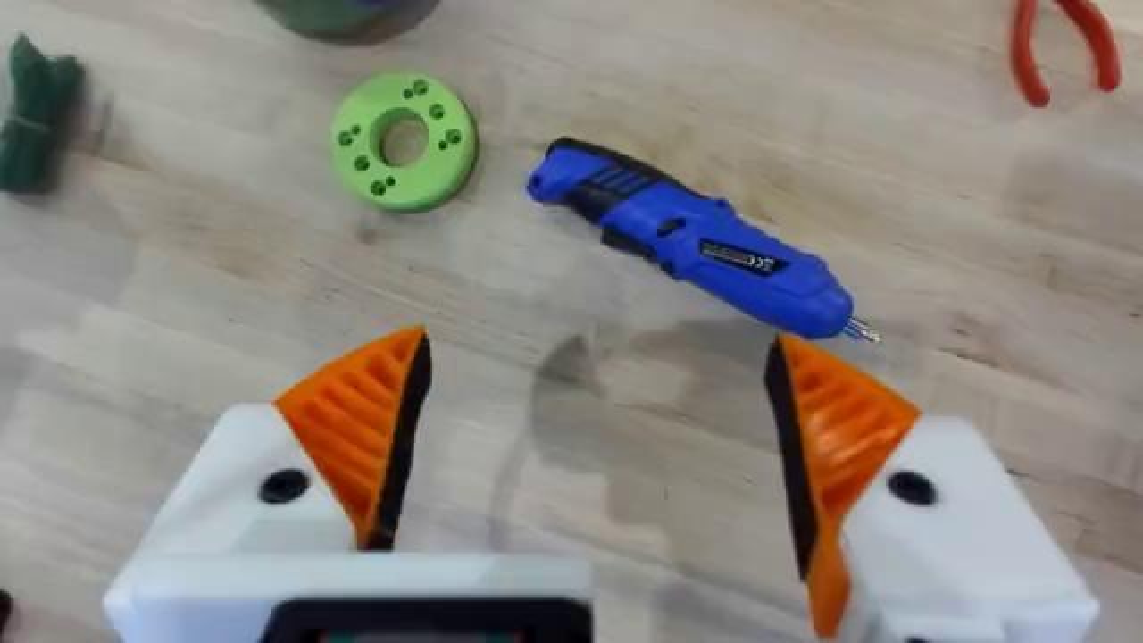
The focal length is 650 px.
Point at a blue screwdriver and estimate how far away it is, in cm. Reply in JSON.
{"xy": [681, 229], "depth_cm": 37.5}
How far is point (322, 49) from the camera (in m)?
0.437
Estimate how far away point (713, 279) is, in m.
0.376
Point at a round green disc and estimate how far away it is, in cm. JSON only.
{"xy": [399, 97], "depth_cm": 41.0}
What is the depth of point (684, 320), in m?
0.412
